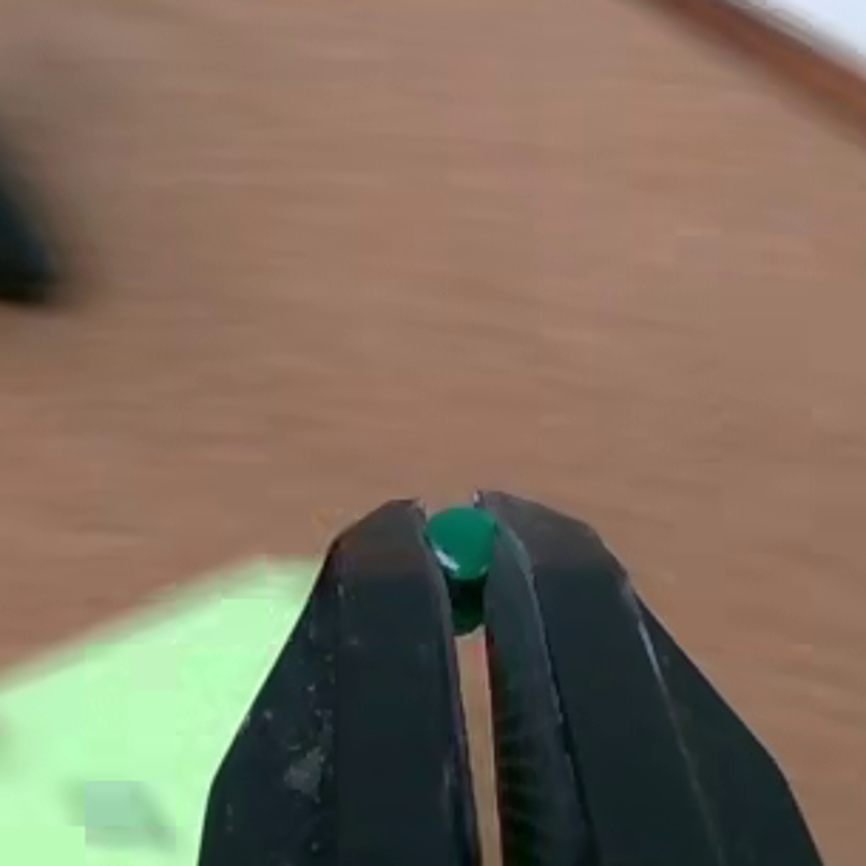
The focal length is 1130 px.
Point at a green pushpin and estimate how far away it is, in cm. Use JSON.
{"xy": [461, 532], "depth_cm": 9.2}
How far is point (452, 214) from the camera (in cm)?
23.3
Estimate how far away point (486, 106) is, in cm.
25.3
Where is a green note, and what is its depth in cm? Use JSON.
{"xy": [26, 858], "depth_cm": 15.9}
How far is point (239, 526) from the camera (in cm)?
19.1
